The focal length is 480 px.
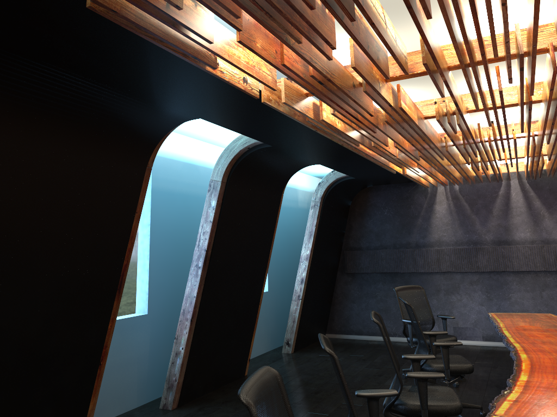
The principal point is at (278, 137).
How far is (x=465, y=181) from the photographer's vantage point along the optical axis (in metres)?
9.30

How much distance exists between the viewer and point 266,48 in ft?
9.48

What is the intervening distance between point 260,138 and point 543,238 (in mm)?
6115

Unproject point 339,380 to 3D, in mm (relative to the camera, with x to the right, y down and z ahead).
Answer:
(365, 1467, 2870)

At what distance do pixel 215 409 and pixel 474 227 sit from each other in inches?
230

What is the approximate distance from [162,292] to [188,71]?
4.10 metres

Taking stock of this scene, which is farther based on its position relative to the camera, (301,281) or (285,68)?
(301,281)

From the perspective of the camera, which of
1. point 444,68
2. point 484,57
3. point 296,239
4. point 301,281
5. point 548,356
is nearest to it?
point 484,57

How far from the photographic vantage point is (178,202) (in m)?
6.97

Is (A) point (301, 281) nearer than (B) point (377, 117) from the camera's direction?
No

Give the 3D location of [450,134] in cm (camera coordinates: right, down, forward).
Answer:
(181, -3, 502)

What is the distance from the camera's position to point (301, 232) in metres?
10.7

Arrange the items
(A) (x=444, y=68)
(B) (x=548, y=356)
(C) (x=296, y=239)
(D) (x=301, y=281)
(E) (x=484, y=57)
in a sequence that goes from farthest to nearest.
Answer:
(C) (x=296, y=239), (D) (x=301, y=281), (B) (x=548, y=356), (A) (x=444, y=68), (E) (x=484, y=57)

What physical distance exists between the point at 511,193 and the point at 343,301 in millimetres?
3949

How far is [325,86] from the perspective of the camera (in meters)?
3.38

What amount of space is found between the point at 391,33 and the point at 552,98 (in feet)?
7.41

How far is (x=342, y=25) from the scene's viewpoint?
97.4 inches

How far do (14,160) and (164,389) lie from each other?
12.0ft

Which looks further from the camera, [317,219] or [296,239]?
[296,239]

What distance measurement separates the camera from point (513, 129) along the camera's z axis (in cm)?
535

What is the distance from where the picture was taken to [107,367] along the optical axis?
5.45 meters

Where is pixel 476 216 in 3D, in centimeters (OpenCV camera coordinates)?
(377, 152, 909)

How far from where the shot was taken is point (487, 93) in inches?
186
